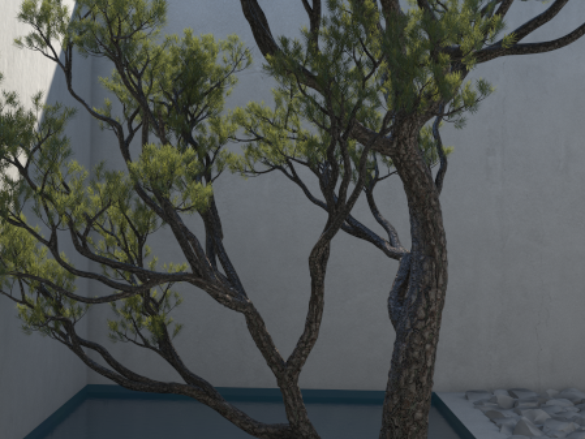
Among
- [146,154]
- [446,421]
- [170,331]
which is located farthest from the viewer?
[170,331]

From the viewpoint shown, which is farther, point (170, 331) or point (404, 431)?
point (170, 331)

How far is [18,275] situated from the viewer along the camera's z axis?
3.33m

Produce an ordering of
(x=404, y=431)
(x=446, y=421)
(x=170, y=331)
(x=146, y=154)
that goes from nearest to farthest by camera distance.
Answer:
(x=146, y=154) → (x=404, y=431) → (x=446, y=421) → (x=170, y=331)

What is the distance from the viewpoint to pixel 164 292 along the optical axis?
14.8 ft

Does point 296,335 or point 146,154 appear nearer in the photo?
point 146,154

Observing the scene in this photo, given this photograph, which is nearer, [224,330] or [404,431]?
[404,431]

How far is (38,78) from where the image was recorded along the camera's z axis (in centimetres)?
554

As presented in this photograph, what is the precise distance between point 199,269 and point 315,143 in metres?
0.58

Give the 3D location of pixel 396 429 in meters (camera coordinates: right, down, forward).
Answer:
(0.37, 0.75, 4.12)

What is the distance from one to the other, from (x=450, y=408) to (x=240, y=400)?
1262 millimetres

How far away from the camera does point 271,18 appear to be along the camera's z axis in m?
7.13

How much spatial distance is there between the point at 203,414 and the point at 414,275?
2.52m

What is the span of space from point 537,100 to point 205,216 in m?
3.35

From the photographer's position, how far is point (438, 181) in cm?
442

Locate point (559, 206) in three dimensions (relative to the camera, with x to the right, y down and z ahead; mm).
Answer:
(1625, -79, 7141)

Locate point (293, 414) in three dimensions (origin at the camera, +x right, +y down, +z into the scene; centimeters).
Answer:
(0, 70, 414)

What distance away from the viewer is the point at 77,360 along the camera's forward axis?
265 inches

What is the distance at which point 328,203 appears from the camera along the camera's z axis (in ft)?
12.6

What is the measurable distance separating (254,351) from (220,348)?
0.69ft

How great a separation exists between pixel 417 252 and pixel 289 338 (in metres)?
2.99

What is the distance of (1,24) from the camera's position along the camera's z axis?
480 centimetres

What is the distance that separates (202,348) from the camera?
23.4 feet
